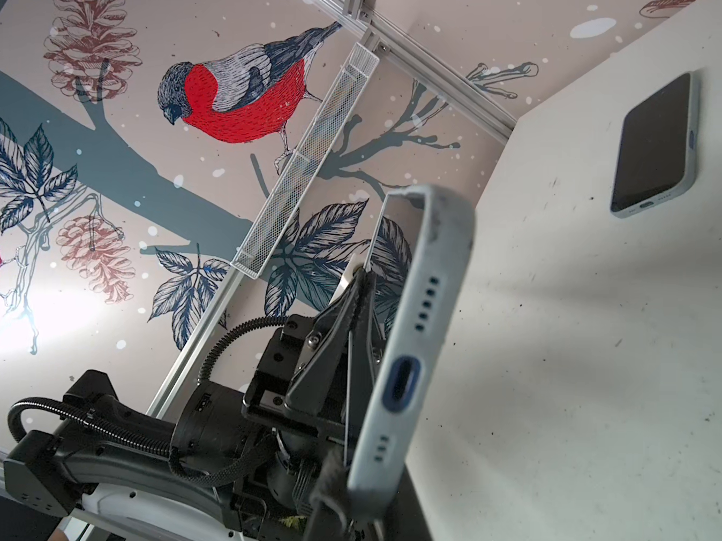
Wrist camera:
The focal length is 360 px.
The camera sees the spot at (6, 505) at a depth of 729 mm.
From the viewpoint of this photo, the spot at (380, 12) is 745 mm away.
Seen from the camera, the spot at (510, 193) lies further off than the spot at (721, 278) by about 371 mm.
